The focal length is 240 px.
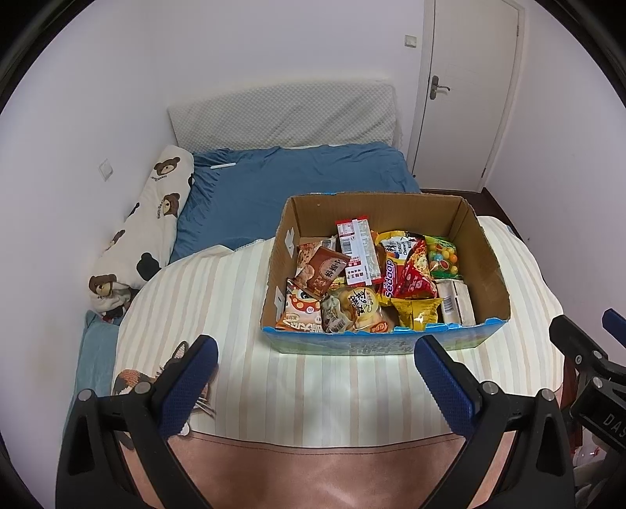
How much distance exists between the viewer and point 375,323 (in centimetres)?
32.8

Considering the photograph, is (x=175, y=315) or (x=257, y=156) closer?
(x=175, y=315)

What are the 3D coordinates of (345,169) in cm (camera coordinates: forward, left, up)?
(117.6, -17.4, 48.8)

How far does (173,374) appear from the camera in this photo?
0.07 metres

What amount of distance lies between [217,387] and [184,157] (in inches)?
48.02

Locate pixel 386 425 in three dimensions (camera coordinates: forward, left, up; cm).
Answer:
(25.7, -10.0, -21.7)

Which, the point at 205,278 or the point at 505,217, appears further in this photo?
the point at 505,217

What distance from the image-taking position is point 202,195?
1.09 metres

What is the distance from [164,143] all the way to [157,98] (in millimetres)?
300

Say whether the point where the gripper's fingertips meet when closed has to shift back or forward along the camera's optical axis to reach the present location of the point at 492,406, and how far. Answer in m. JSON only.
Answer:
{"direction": "back", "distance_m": 0.081}

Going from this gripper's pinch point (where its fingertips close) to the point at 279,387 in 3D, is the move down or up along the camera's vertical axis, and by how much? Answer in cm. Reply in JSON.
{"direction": "down", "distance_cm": 13.6}

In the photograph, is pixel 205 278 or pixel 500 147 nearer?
pixel 205 278

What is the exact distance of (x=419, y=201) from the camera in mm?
358

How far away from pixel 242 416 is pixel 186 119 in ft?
4.99

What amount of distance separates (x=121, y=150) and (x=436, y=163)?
201.2cm

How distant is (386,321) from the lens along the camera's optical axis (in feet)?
1.11

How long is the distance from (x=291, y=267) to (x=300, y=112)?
46.96 inches

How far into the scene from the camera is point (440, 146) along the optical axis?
142.2 cm

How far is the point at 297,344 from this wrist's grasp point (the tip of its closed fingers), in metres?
0.17

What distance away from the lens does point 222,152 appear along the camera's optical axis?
4.184 feet

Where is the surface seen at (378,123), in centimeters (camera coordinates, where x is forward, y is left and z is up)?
(126.5, -41.0, 86.4)

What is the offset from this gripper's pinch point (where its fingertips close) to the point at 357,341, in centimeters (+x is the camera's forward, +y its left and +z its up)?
(13.0, -5.3, -5.4)

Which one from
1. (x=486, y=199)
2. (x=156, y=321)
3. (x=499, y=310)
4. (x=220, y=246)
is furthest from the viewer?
(x=486, y=199)

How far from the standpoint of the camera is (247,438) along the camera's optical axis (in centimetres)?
25.3

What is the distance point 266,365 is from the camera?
1.039 ft

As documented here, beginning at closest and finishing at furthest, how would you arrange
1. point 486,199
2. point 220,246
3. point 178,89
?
point 220,246 → point 178,89 → point 486,199

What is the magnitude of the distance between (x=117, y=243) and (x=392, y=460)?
1.06 meters
